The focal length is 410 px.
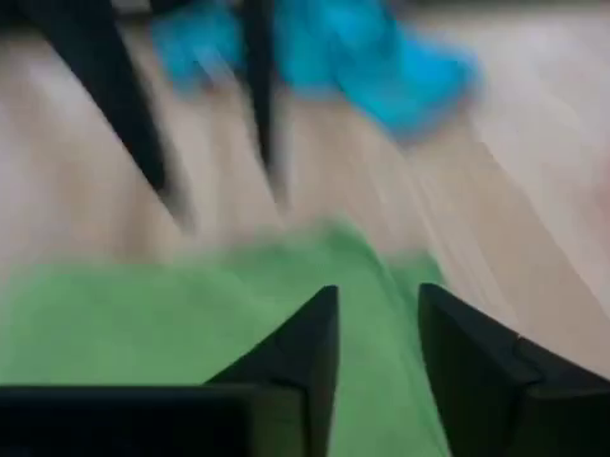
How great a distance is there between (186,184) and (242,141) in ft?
0.186

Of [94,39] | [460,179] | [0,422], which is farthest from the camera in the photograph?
[460,179]

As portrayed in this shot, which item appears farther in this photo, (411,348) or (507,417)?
(411,348)

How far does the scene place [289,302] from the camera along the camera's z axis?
0.714 feet

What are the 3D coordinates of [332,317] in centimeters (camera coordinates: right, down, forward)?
(0.6, 1.8, 8.4)

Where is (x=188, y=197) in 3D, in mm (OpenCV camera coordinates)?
(-75, -20, 275)

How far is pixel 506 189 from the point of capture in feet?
0.869

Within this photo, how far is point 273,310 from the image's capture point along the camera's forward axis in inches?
8.48

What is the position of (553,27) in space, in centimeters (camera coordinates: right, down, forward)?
(27.1, -22.0, 42.7)

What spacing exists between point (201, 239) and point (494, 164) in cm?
20.5

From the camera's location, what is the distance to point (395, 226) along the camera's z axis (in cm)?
24.9

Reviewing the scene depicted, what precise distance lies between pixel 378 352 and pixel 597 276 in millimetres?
134

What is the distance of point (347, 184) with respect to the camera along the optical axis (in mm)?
275

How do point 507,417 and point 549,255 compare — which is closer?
point 507,417

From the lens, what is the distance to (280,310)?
8.47 inches

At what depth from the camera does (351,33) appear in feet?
1.080

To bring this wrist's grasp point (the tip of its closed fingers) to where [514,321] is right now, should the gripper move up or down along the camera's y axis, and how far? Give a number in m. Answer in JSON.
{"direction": "down", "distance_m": 0.028}

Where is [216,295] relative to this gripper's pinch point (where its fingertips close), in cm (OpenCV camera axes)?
(-6.6, 1.6, 11.6)

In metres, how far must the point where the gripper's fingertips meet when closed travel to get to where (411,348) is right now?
0.102

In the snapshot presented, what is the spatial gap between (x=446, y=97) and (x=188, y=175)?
0.676ft

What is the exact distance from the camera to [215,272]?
0.233 metres

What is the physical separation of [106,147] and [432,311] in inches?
11.64

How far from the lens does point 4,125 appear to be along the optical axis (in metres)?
0.340

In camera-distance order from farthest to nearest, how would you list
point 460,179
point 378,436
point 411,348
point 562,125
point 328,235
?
point 562,125 → point 460,179 → point 328,235 → point 411,348 → point 378,436

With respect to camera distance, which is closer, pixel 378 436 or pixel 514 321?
pixel 378 436

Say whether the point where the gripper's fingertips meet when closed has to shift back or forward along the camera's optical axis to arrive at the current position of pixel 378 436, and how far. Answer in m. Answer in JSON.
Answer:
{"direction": "forward", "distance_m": 0.063}

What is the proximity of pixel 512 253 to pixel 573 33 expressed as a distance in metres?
0.335
